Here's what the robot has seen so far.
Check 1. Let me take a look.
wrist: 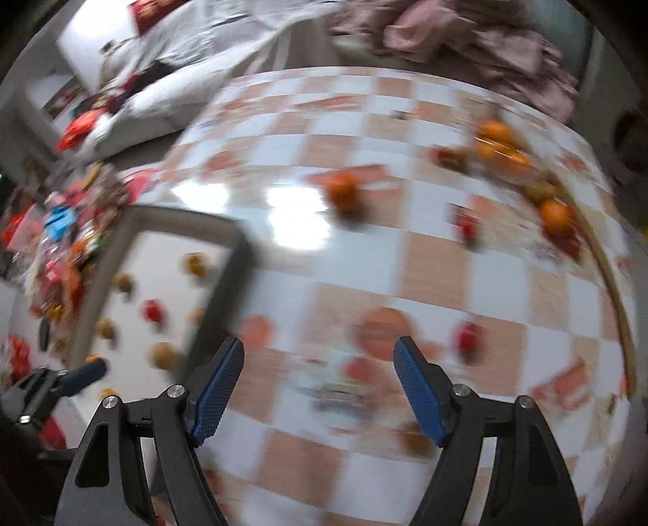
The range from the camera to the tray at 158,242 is 0.261 m.
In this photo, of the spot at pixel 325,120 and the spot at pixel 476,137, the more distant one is the spot at pixel 325,120.
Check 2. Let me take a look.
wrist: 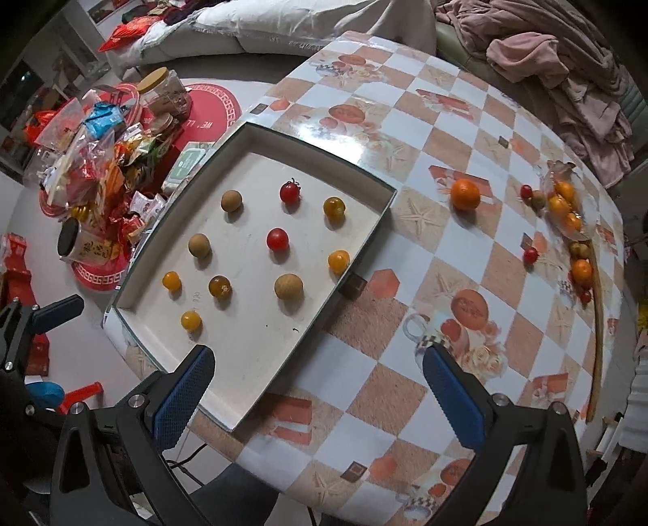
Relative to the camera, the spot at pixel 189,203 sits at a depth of 0.271 m.
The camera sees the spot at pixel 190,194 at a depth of 0.265 m.
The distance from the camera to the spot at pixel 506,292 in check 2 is 0.235 m.
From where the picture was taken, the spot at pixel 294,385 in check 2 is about 0.236 m away.
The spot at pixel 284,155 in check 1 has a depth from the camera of 0.277 m.
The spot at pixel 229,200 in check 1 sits 0.265 m from the camera.
